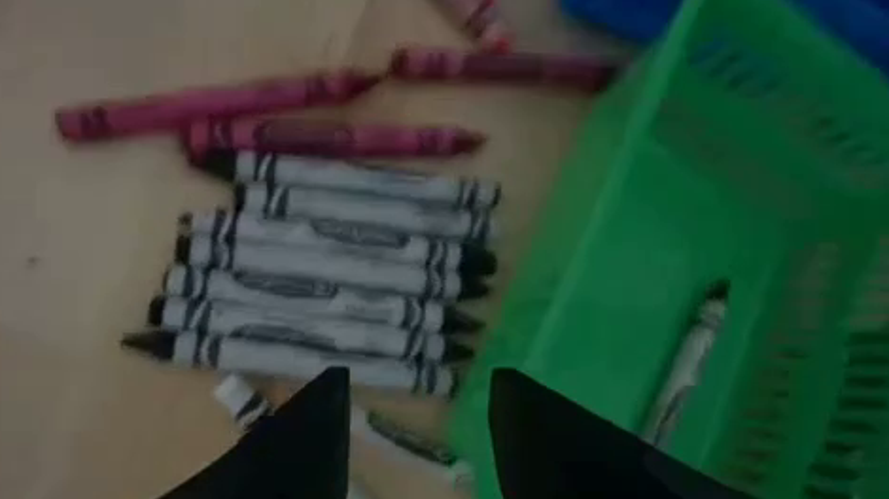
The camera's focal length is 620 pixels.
Would it be wrong to say the part of the green plastic slatted basket at (744,252) is in the left half of the picture? -> yes
Is it false that the green plastic slatted basket at (744,252) sits left of the photo's centre? -> yes
